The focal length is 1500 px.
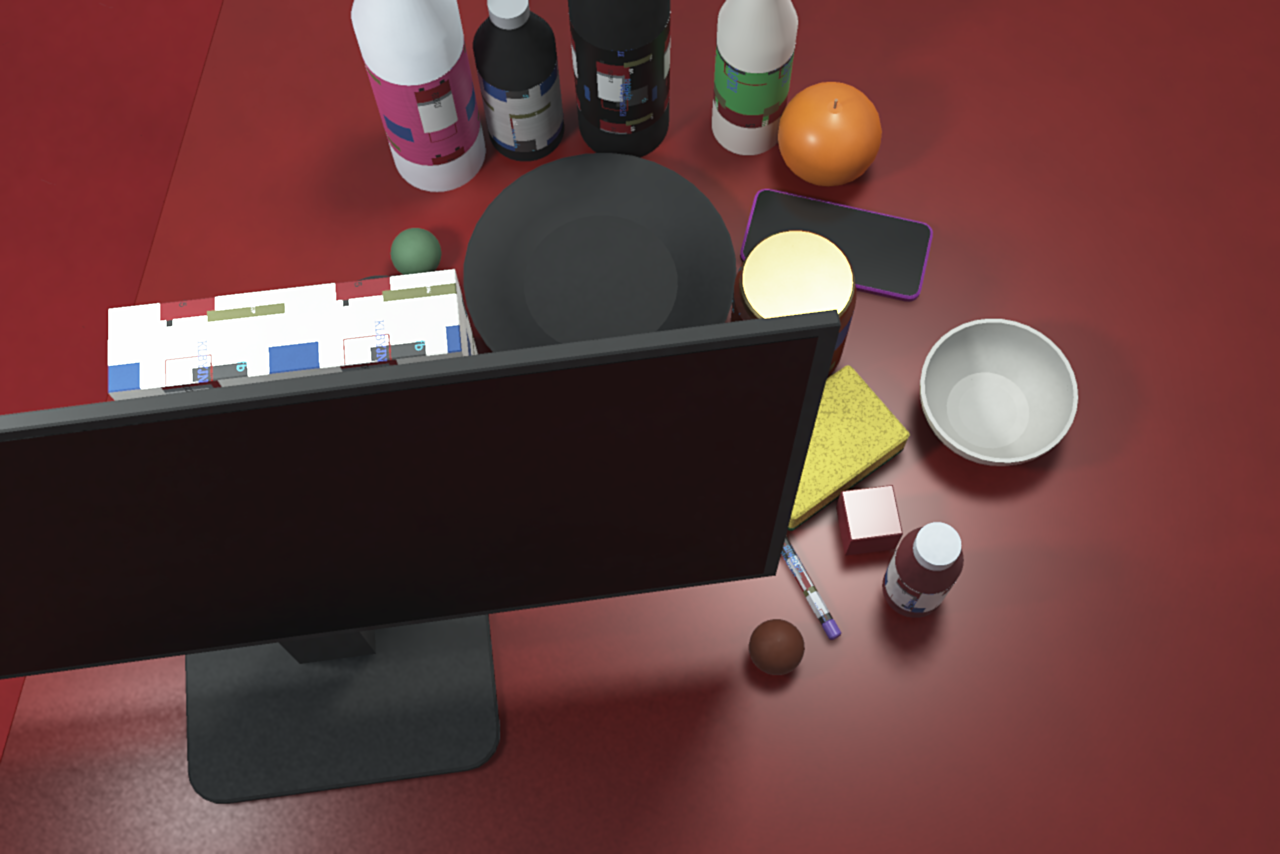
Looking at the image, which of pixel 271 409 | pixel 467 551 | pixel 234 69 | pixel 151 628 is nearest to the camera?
pixel 271 409

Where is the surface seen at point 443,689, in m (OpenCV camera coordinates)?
(-0.140, 0.187, 1.069)

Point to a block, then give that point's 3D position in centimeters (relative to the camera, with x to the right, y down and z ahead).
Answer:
[869,520], at (16.6, 6.8, 108.2)

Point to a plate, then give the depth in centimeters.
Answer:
(597, 255), 120.4 centimeters

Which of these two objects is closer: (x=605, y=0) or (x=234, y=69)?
(x=605, y=0)

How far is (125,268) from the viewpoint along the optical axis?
210.2 centimetres

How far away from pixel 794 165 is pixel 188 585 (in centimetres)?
59.3

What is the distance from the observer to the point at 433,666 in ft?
3.527

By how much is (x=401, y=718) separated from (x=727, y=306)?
0.395m

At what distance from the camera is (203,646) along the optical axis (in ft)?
3.163

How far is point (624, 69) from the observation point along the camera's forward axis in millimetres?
1123

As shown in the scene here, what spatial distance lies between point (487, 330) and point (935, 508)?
1.206 feet

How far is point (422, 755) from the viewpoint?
41.40 inches

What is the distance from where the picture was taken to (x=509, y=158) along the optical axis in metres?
1.243

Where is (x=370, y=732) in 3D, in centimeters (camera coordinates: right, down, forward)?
(-19.0, 21.6, 105.8)

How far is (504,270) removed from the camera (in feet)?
3.914

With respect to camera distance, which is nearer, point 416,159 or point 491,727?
point 491,727

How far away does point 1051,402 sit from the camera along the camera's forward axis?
113.7cm

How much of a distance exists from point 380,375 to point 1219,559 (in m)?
0.728
